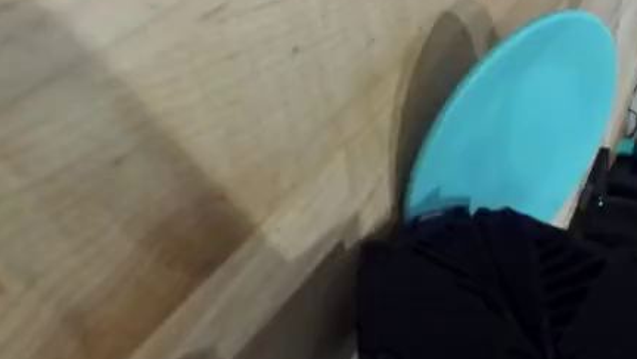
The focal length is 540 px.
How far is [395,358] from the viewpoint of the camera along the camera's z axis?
12.9 centimetres

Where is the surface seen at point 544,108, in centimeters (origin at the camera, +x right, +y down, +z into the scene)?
(8.5, -2.7, 19.8)

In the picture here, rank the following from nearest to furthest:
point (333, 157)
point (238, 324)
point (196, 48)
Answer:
point (196, 48), point (238, 324), point (333, 157)

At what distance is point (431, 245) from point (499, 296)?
0.093 feet

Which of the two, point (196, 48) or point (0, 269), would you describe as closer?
point (0, 269)

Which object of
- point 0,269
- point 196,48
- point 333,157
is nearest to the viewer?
point 0,269

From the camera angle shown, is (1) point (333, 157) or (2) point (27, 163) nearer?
(2) point (27, 163)

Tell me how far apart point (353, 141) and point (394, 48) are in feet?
0.11

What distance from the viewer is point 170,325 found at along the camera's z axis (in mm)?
107

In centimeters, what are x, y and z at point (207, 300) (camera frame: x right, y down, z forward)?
(-2.3, 2.5, 11.4)

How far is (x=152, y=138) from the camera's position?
0.10m

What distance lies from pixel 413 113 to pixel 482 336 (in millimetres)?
77

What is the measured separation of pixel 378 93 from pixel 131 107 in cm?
8.4

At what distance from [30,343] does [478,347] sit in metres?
0.09

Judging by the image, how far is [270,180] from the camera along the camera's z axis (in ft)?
0.41

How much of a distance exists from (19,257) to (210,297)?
0.04 meters

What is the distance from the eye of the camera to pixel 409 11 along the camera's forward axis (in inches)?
6.47

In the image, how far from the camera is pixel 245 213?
120mm

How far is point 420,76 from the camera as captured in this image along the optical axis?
0.589 feet

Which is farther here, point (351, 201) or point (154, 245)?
point (351, 201)

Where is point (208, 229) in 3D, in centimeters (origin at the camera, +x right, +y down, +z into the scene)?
(-2.2, 1.0, 11.1)

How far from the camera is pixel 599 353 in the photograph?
0.12 meters

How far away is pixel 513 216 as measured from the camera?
0.572 feet
